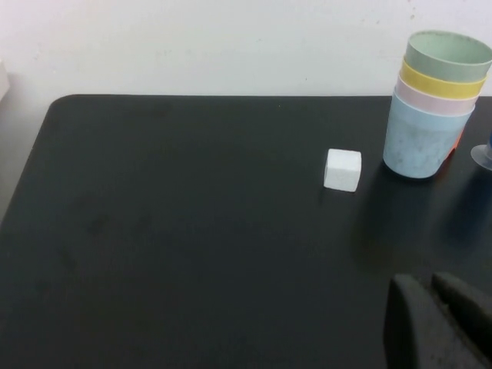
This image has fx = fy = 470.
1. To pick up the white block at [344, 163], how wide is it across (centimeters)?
3.6 cm.
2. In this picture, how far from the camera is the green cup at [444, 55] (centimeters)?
45.9 cm.
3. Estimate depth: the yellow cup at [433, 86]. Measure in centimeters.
43.2 cm.
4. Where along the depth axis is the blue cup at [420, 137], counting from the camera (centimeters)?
47.3 cm.
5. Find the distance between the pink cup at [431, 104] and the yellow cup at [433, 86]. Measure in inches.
0.7 in.
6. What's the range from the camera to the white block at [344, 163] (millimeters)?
484 mm.
